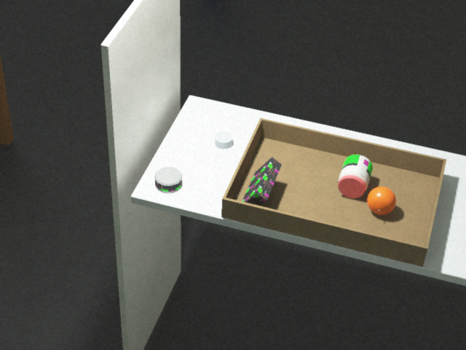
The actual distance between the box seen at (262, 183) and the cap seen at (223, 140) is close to thirty-one centimetres.
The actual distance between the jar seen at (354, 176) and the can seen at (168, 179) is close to fifty-six centimetres.
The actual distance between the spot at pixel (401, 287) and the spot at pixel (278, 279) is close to fifty centimetres.
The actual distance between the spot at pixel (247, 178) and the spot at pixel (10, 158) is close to one hundred seventy-eight centimetres.
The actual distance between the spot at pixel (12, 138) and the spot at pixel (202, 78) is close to one hundred four centimetres.
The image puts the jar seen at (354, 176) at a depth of two hundred seventy-five centimetres.
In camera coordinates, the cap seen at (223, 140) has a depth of two hundred ninety-four centimetres.
